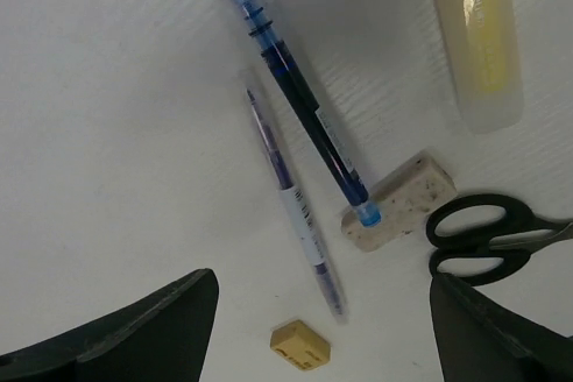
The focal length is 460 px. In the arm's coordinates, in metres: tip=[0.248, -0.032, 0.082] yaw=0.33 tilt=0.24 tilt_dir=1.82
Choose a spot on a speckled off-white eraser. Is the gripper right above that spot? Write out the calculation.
Speckled off-white eraser: pixel (418, 186)
Going straight down, the gripper lands at: (326, 172)
Error right in the image: about 0.041 m
Error up in the image: about -0.001 m
Image right, in the arm's axes = (cos(yaw), sin(yaw)) = (cos(0.33), sin(0.33)) = (0.946, 0.324)
Image up, in the arm's axes = (-sin(yaw), cos(yaw)) = (-0.324, 0.946)
Move = error right * image right + error up * image up = 0.041 * (0.946, 0.324) + (-0.001) * (-0.324, 0.946) = (0.039, 0.012) m
Target = tip + move = (0.248, -0.032) + (0.039, 0.012) = (0.287, -0.020) m
Length of the move = sqrt(0.039^2 + 0.012^2) = 0.041 m
Lined up (within 0.02 m)? 0.041 >= 0.02, so no
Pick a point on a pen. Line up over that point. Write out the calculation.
Pen: pixel (294, 200)
Going straight down, the gripper lands at: (326, 172)
Error right in the image: about -0.015 m
Error up in the image: about -0.012 m
Image right, in the arm's axes = (cos(yaw), sin(yaw)) = (cos(0.33), sin(0.33)) = (0.946, 0.324)
Image up, in the arm's axes = (-sin(yaw), cos(yaw)) = (-0.324, 0.946)
Move = error right * image right + error up * image up = -0.015 * (0.946, 0.324) + (-0.012) * (-0.324, 0.946) = (-0.010, -0.016) m
Target = tip + move = (0.248, -0.032) + (-0.010, -0.016) = (0.238, -0.048) m
Length of the move = sqrt((-0.010)^2 + (-0.016)^2) = 0.019 m
Lined up already (within 0.02 m)? 0.019 < 0.02, so yes
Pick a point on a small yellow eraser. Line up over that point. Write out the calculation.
Small yellow eraser: pixel (294, 342)
Going straight down, the gripper lands at: (326, 172)
Error right in the image: about -0.021 m
Error up in the image: about -0.113 m
Image right, in the arm's axes = (cos(yaw), sin(yaw)) = (cos(0.33), sin(0.33)) = (0.946, 0.324)
Image up, in the arm's axes = (-sin(yaw), cos(yaw)) = (-0.324, 0.946)
Move = error right * image right + error up * image up = -0.021 * (0.946, 0.324) + (-0.113) * (-0.324, 0.946) = (0.017, -0.114) m
Target = tip + move = (0.248, -0.032) + (0.017, -0.114) = (0.265, -0.146) m
Length of the move = sqrt(0.017^2 + (-0.114)^2) = 0.115 m
Lined up already (within 0.02 m)? 0.115 >= 0.02, so no
